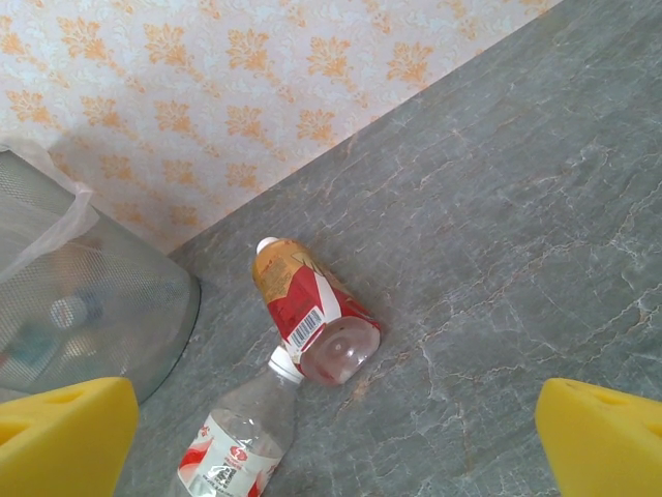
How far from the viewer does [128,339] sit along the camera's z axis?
468 mm

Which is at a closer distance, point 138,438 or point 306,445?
point 306,445

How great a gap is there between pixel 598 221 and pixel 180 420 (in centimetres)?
44.1

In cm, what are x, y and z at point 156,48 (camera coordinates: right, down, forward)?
(-20.8, -22.9, 46.6)

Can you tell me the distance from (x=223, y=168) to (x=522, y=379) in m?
0.488

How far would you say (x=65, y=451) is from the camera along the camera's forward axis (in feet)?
0.234

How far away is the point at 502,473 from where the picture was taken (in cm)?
22.9

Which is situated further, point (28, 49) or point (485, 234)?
point (28, 49)

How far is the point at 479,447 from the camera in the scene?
24.3 centimetres

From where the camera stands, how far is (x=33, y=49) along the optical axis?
47.0cm

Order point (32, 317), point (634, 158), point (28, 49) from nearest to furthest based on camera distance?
point (634, 158) → point (32, 317) → point (28, 49)

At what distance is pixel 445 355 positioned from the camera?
28.9 cm

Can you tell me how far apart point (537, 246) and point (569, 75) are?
0.586ft

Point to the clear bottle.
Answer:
[243,435]

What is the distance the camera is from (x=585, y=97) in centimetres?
33.2

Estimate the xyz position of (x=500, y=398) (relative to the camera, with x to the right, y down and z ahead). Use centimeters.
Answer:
(10.3, 9.5, 25.1)

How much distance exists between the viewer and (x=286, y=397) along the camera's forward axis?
327 mm

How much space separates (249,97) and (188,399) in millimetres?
369
